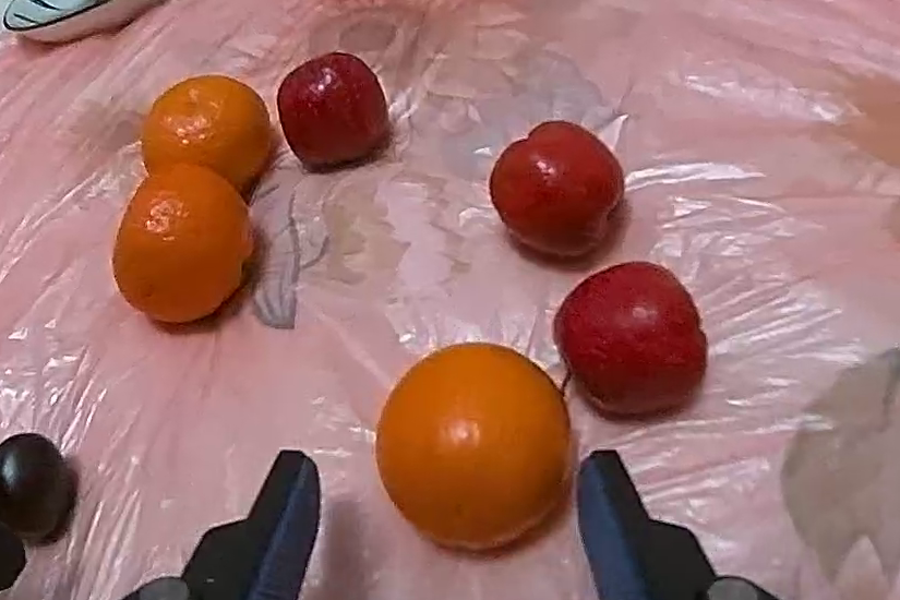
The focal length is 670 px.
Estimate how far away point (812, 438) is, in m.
0.127
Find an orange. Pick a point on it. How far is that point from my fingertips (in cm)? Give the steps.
Where the fingertips would meet: pixel (454, 476), depth ~ 12.9 cm
Orange: pixel (476, 428), depth ~ 11.9 cm
Ahead = object depth - fingertip depth = 11.9 - 12.9 = -1.0 cm
Right of the fingertips ~ 0.4 cm
Down from the fingertips ~ -1.2 cm
Distance = sqrt(ahead**2 + right**2 + down**2) = sqrt((-1.0)**2 + 0.4**2 + (-1.2)**2) = 1.6 cm
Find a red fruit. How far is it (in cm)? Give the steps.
Pixel: (627, 330)
Edge pixels: (601, 270), (666, 410)
Size in the image = sqrt((666 - 601)**2 + (410 - 270)**2) = 154 px
Physical size ~ 3.2 cm
Distance from the camera = focal length * physical size / size in the image = 670 * 3.2 / 154 = 13.9 cm
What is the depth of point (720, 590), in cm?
7.5
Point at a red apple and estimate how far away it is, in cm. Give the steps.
Pixel: (331, 98)
Edge pixels: (282, 125), (384, 94)
Size in the image = sqrt((384 - 282)**2 + (125 - 94)**2) = 107 px
Physical size ~ 3.3 cm
Distance from the camera = focal length * physical size / size in the image = 670 * 3.3 / 107 = 20.7 cm
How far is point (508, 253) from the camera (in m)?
0.174
